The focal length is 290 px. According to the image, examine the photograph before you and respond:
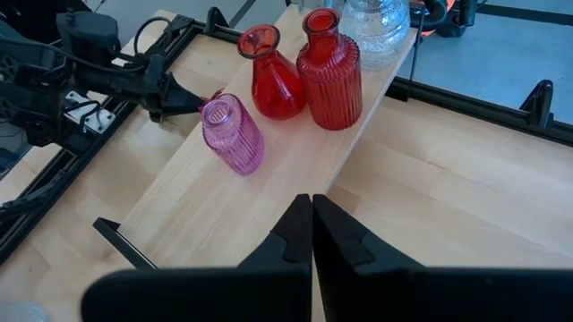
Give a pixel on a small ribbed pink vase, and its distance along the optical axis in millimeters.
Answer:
(231, 132), 284 millimeters

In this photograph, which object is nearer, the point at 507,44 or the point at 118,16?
the point at 507,44

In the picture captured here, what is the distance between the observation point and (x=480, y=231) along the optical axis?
377 millimetres

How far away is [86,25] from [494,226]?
0.634 m

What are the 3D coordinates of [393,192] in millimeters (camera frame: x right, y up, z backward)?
(160, -51, -428)

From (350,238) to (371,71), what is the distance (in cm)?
31.8

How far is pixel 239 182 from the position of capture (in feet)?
1.090

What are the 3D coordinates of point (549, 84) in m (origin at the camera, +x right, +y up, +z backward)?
(0.367, 0.102, -0.400)

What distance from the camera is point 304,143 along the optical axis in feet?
1.089

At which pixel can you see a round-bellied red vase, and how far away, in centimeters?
(272, 76), 29.5 centimeters

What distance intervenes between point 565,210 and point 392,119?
24.7 centimetres

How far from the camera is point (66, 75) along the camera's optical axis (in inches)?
17.56

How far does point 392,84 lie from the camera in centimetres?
48.3

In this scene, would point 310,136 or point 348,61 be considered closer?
point 348,61

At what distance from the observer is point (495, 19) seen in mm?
1480

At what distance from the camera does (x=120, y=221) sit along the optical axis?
53.3 centimetres

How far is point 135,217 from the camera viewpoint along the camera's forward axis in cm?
34.8

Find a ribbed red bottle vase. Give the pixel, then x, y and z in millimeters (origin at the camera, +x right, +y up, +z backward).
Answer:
[329,72], at (38, 73, -249)

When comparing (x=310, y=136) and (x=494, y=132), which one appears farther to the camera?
(x=494, y=132)

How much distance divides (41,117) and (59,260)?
261 mm
